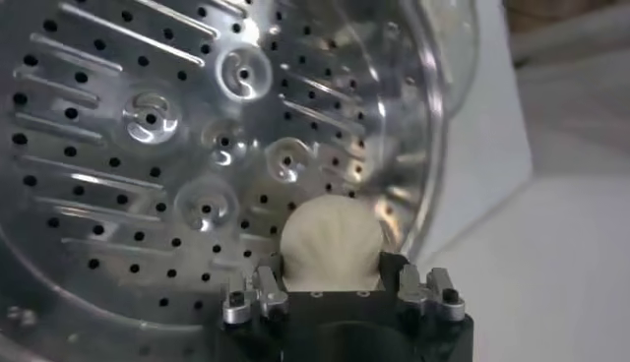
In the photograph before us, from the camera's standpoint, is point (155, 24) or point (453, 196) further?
point (453, 196)

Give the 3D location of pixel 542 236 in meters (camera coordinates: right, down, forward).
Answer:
(0.346, 0.076, 0.493)

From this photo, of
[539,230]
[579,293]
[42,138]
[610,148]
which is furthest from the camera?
[610,148]

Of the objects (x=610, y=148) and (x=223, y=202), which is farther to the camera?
(x=610, y=148)

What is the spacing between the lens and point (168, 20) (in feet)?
0.756

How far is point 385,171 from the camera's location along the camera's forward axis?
281 mm

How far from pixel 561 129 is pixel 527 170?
0.731 ft

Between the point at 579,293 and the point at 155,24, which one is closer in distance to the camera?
the point at 155,24

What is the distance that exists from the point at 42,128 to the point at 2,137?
22 millimetres

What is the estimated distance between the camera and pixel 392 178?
0.277m

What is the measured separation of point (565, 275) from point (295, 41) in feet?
1.458

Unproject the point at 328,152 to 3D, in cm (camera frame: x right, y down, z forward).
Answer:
(0.9, -2.9, 27.8)

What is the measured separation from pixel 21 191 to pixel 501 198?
67.3 cm

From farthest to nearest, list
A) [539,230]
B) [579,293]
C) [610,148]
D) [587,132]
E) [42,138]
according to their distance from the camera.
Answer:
1. [587,132]
2. [610,148]
3. [539,230]
4. [579,293]
5. [42,138]

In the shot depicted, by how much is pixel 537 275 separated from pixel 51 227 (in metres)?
0.539

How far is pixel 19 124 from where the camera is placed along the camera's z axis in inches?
8.59

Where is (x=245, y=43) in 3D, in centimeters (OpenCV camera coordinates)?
(-5.3, -10.5, 23.8)

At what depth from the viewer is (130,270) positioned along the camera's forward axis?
24.1cm

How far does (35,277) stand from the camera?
22.4 cm

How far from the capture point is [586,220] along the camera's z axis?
0.487 m

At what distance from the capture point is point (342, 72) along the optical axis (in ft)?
0.908

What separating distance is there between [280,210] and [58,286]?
167 millimetres

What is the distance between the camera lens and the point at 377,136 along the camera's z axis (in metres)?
0.281
